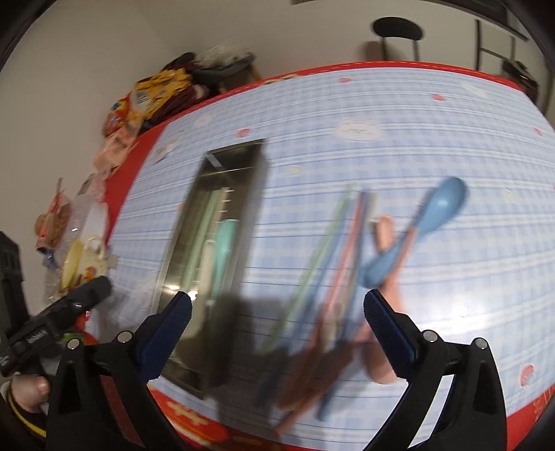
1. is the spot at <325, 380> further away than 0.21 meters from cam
no
